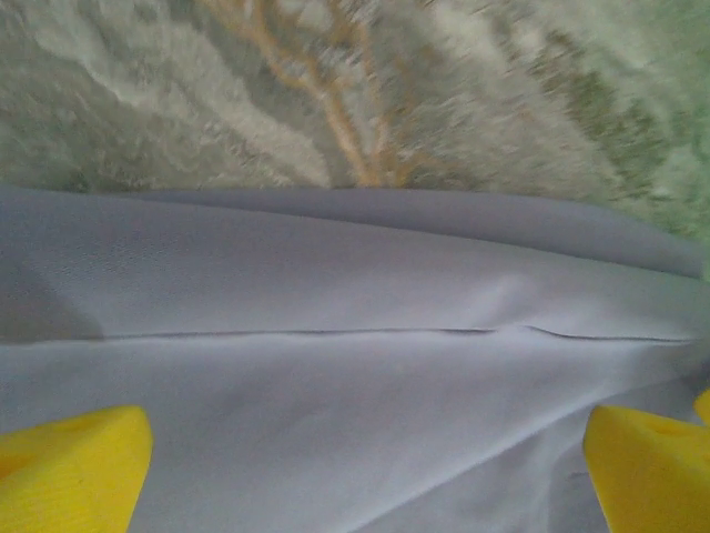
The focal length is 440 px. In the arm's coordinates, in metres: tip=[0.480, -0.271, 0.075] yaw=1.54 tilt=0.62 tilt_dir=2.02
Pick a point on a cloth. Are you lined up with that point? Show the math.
Cloth: at (355, 378)
Where the gripper would land, going straight down: (284, 361)
Gap right in the image ≈ 0.025 m
Gap up in the image ≈ -0.011 m
Image right, in the arm's axes = (cos(yaw), sin(yaw)) = (cos(1.54), sin(1.54)) = (0.031, 1.000)
Image up, in the arm's axes = (-sin(yaw), cos(yaw)) = (-1.000, 0.031)
Move = gap right × image right + gap up × image up = 0.025 × (0.031, 1.000) + (-0.011) × (-1.000, 0.031) = (0.012, 0.025) m
Goal = tip + move = (0.480, -0.271) + (0.012, 0.025) = (0.492, -0.246) m
Length of the move = √(0.012² + 0.025²) = 0.028 m
Lined up (within 0.02 m)? 0.028 ≥ 0.02, so no
